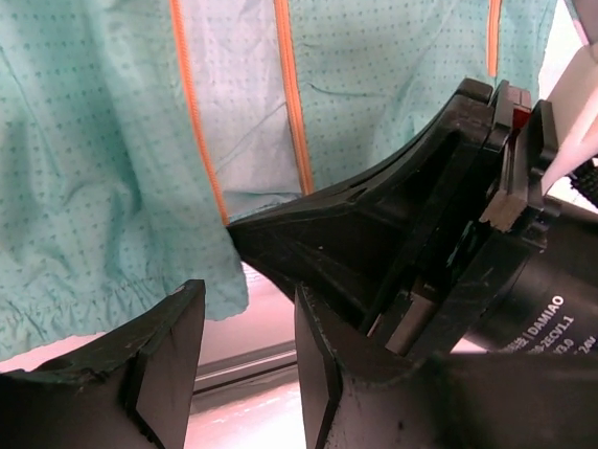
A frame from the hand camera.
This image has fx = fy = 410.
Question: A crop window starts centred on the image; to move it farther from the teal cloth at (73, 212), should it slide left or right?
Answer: Right

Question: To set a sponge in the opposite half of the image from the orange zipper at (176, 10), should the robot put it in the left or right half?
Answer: Right

